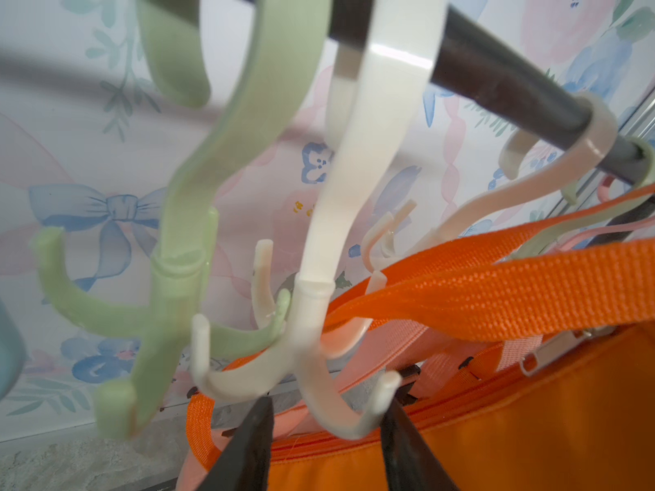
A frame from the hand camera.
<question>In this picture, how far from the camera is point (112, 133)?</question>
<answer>approx. 25.0 centimetres</answer>
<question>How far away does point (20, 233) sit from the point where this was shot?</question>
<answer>approx. 26.5 centimetres</answer>
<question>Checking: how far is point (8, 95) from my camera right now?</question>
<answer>approx. 21.2 centimetres</answer>
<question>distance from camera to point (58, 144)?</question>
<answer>approx. 24.0 centimetres</answer>
